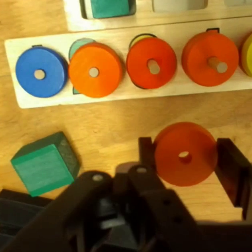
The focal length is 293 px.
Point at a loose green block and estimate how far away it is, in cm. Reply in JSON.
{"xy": [45, 168], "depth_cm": 23.4}
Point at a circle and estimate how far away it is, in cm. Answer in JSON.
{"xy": [185, 156], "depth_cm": 17.2}
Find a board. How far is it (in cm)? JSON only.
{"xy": [57, 44], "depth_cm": 21.8}
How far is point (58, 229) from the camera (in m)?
0.090
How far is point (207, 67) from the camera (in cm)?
20.3
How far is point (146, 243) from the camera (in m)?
0.094
